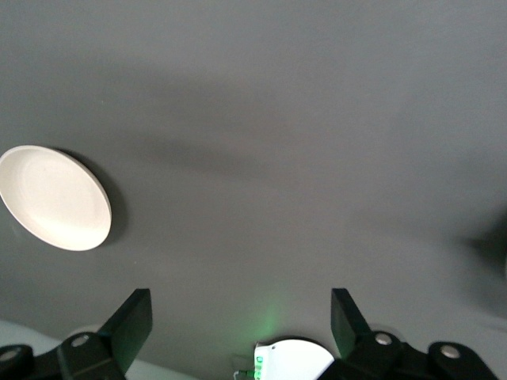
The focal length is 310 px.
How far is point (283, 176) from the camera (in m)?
0.44
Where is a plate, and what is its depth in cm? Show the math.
Pixel: (55, 199)
Endpoints: (8, 150), (101, 243)
Apparent span = sqrt((101 - 8)^2 + (243 - 150)^2) = 132 px
Actual span ≈ 20.2 cm
Depth = focal length * actual span / apparent span = 310 * 20.2 / 132 = 47.4 cm
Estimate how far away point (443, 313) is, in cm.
51.4
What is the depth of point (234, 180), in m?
0.45
